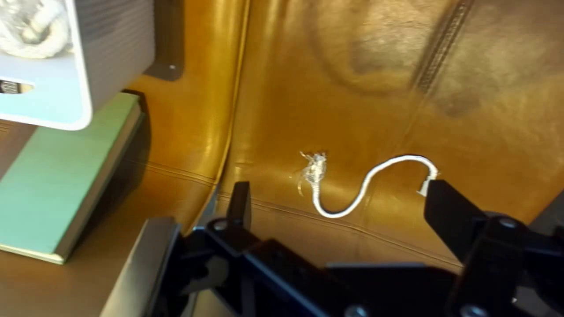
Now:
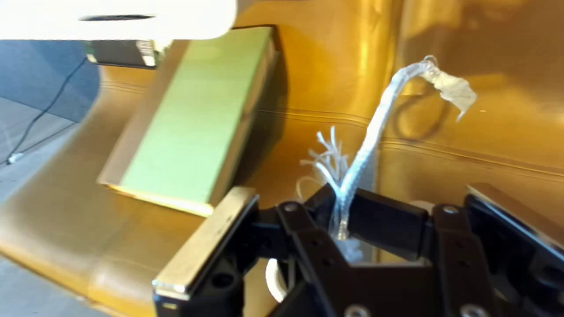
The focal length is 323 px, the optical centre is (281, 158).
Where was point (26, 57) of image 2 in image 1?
out of view
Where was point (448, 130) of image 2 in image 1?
[267, 191]
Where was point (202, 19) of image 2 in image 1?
[62, 113]
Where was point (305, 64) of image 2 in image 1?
[165, 128]
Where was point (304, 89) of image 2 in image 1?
[163, 147]
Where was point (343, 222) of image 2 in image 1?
hidden
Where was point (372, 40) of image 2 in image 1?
[216, 121]
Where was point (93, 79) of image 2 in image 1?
out of view
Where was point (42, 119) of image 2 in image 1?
out of view
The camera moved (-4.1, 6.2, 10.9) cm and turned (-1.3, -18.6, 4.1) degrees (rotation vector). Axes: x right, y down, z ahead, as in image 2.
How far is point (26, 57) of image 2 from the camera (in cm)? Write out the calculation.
Same point in image 1: out of view, so can't triangulate
Estimated depth ≈ 162.4 cm
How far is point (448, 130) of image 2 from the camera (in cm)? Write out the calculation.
Same point in image 1: (267, 191)
Lens distortion: small
Without the rotation = (267, 191) rotated by (1.3, 18.6, -4.1) degrees = (376, 182)
Shift in x = 376 − 448 = -72 px
Pixels from centre = 376 − 281 = 95 px
Depth = (focal length × move right − pixels from centre × move ahead) ÷ shift = (323 × (-4.1) − 95 × 10.9) ÷ (-72) = (-1324.3 − 1035.5) ÷ (-72) = -2359.8 ÷ (-72) = 32.8 cm
